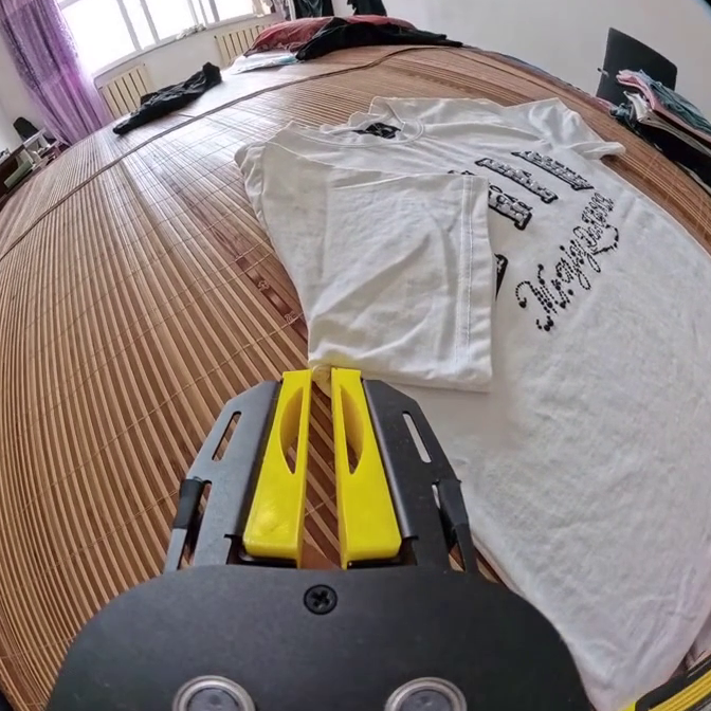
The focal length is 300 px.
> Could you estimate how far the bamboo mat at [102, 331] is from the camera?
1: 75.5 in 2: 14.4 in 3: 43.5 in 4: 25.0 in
2
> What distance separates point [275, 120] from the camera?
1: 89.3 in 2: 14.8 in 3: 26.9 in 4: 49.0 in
3
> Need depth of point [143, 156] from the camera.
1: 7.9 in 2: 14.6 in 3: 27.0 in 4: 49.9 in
3
